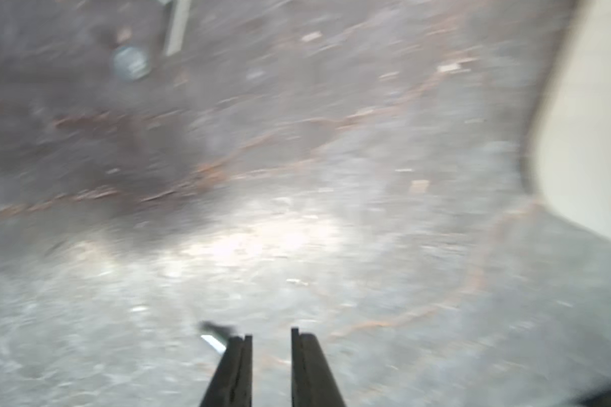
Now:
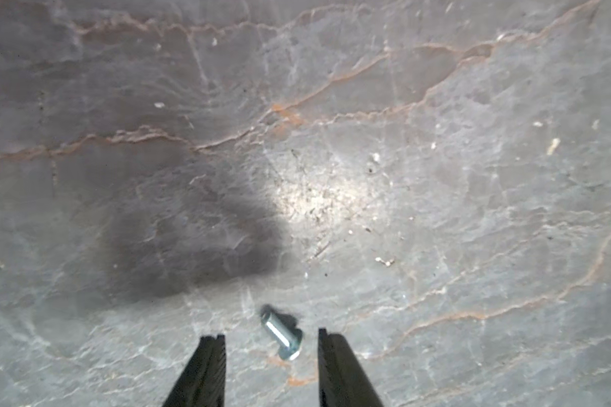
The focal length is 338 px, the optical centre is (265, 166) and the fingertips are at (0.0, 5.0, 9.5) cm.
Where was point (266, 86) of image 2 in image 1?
[194, 153]
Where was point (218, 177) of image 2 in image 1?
[160, 221]
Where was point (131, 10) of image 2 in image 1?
[91, 107]
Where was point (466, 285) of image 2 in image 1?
[370, 298]
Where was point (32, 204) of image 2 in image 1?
[11, 250]
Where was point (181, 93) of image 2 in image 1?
[129, 161]
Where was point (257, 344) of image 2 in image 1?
[197, 358]
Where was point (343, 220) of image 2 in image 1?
[262, 250]
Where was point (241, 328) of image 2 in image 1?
[184, 344]
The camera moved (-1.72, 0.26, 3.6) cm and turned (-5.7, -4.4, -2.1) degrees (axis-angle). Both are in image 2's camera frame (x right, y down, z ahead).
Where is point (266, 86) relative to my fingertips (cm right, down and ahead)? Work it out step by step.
In image 1: (194, 153)
Lens distortion: small
With the camera's turn undone = (194, 153) rotated by (5.7, 4.4, 2.1) degrees = (221, 117)
Disparity in x = 221 - 266 = -45 px
Pixels from centre = 221 - 265 = -44 px
Depth = (focal length * move right - pixels from centre * move ahead) / disparity = (338 * (-1.72) - (-44) * 3.6) / (-45) = (-581.36 - (-158.4)) / (-45) = -422.96 / (-45) = 9.4 cm
Right of the camera = (x - centre x) * depth / focal length = (266 - 265) * 9.4 / 338 = 0.0 cm
Down from the camera = (y - centre y) * depth / focal length = (86 - 166) * 9.4 / 338 = -2.2 cm
From the fingertips = (right, down, depth) - fingertips = (0.0, -2.2, 9.4) - (0.0, 5.0, 9.5) = (0.0, -7.2, -0.1) cm
Between the fingers? no
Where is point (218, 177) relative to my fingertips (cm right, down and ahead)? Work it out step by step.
In image 1: (160, 221)
Lens distortion: small
With the camera's turn undone = (160, 221) rotated by (5.7, 4.4, 2.1) degrees = (188, 183)
Disparity in x = 188 - 218 = -30 px
Pixels from centre = 188 - 265 = -77 px
Depth = (focal length * move right - pixels from centre * move ahead) / disparity = (338 * (-1.72) - (-77) * 3.6) / (-30) = (-581.36 - (-277.2)) / (-30) = -304.16 / (-30) = 10.1 cm
Right of the camera = (x - centre x) * depth / focal length = (218 - 265) * 10.1 / 338 = -1.4 cm
Down from the camera = (y - centre y) * depth / focal length = (177 - 166) * 10.1 / 338 = 0.3 cm
From the fingertips = (right, down, depth) - fingertips = (-1.4, 0.3, 10.1) - (0.0, 5.0, 9.5) = (-1.4, -4.7, 0.6) cm
Between the fingers? no
